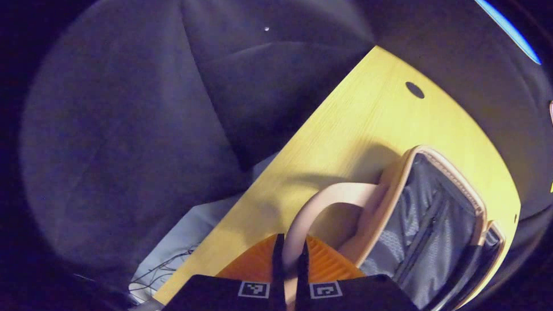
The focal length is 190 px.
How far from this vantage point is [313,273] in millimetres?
85

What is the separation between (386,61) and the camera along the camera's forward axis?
375 millimetres

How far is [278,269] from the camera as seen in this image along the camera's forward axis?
0.090 m

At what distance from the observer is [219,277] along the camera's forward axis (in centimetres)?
7.3

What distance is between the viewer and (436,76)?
0.295 metres

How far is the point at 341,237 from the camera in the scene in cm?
22.0

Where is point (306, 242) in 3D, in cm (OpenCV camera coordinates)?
(2.2, 7.8, 12.7)

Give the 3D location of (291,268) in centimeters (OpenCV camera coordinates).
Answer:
(0.9, 9.0, 10.5)

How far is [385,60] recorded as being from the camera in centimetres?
37.6

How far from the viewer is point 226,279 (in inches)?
2.84

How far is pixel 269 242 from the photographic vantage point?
0.417 feet

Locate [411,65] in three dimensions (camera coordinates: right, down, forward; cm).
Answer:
(36.1, -28.1, 33.4)

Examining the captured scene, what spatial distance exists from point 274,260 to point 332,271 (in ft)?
0.127
